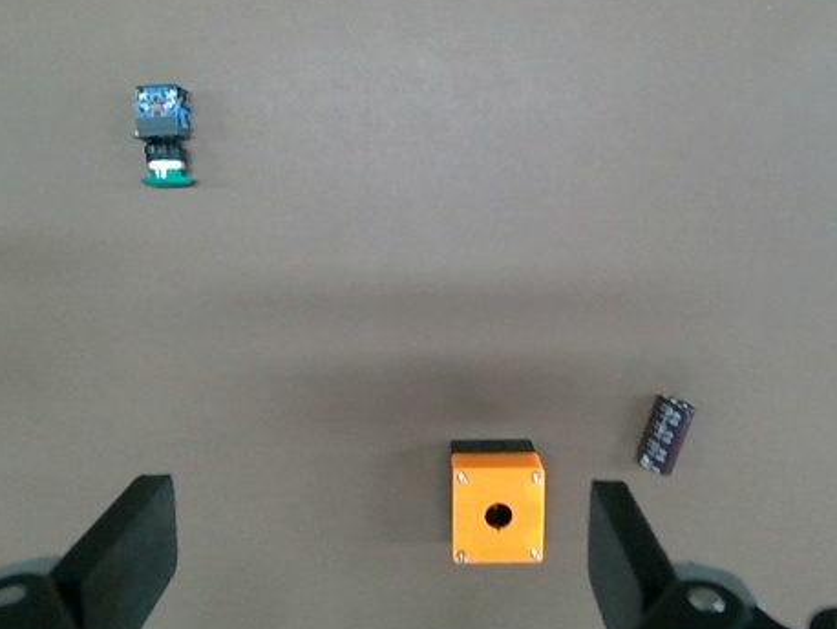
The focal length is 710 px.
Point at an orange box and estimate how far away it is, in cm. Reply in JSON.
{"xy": [497, 474], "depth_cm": 55.4}
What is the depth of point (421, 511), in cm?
61.9
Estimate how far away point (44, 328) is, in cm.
59.7
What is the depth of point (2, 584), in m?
0.107
